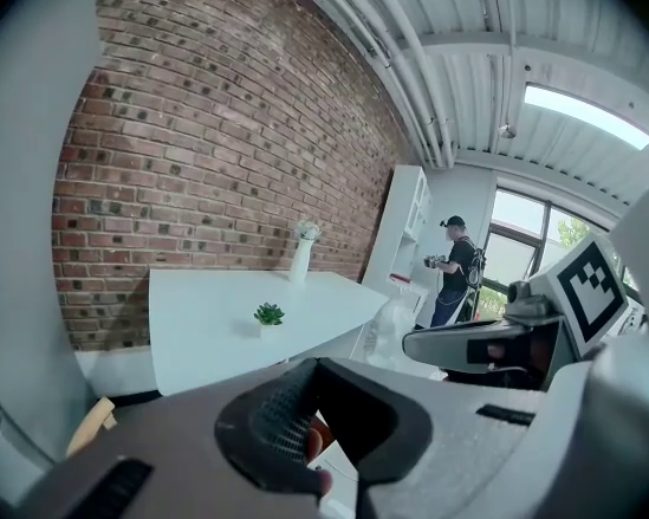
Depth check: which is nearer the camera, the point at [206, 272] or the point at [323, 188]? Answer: point at [206, 272]
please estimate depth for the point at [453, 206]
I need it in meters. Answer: 2.397
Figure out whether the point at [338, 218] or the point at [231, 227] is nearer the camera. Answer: point at [231, 227]
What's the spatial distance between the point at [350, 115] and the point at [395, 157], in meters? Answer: 0.928
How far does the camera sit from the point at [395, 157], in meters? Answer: 1.835
